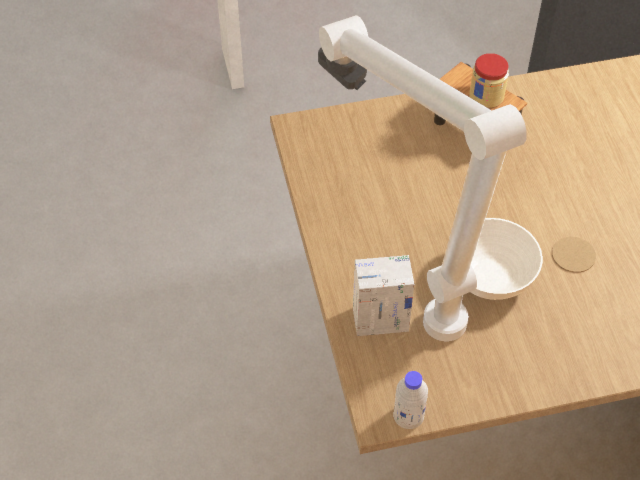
Which of the coaster at (574, 254) and the bottle at (410, 401) is the camera farther from?
Answer:
The coaster is the farther one.
How far away does the bowl at (505, 260) sit from the point where this was shot?
Answer:
2.3 meters from the camera.
Where along the depth axis is the spot at (497, 106), counting from the camera?
Answer:
2.4 meters or so.
